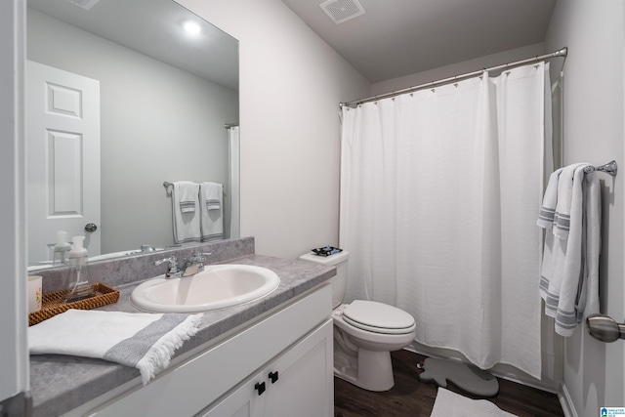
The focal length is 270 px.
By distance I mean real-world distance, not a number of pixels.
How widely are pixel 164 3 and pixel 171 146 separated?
1.95 ft

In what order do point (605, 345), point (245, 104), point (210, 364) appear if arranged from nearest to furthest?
point (210, 364), point (605, 345), point (245, 104)

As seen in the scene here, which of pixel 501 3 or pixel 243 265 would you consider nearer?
pixel 243 265

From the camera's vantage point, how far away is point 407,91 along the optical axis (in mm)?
2021

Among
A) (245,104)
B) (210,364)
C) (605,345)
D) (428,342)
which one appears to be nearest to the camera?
(210,364)

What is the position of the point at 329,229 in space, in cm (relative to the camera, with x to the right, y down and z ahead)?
(14, 18, 226)

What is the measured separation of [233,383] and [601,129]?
160 centimetres

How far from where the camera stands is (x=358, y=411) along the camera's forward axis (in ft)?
4.91

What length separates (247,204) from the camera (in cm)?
149

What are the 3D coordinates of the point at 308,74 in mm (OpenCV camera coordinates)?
(-32, -970, 1949)

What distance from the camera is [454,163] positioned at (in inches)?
72.3

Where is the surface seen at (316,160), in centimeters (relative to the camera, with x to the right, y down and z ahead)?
(3, -37, 208)

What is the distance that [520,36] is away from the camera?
1981 mm

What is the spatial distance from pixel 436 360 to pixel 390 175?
4.54 ft

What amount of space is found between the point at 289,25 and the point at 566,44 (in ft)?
5.24

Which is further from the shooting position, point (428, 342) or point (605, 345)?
point (428, 342)

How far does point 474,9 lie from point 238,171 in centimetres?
181

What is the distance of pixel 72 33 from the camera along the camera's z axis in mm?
916

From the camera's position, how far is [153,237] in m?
1.15

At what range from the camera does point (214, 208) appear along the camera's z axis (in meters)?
1.38

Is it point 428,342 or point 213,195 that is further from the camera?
point 428,342

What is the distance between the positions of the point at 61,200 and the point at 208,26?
993mm

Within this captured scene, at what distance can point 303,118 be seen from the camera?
1.91 m
